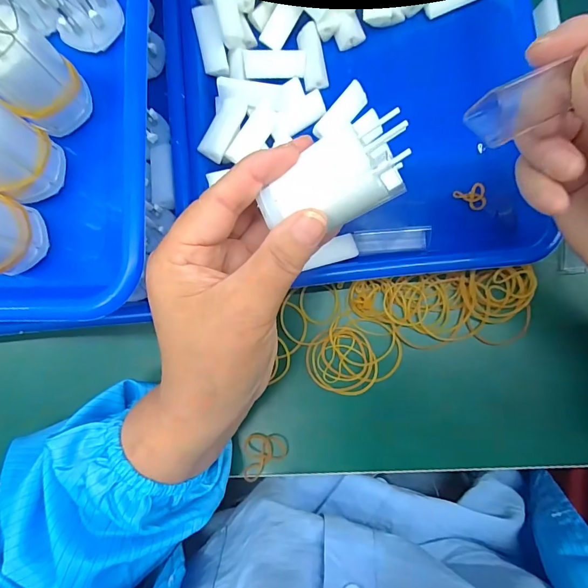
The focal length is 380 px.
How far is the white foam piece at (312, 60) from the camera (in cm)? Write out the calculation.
Edge pixels: (306, 23), (318, 90)
True size ≈ 5.2 cm
Size in the image = √((318 - 306)² + (90 - 23)²) = 68 px
Depth = focal length × true size / size in the image = 380 × 5.2 / 68 = 29.1 cm
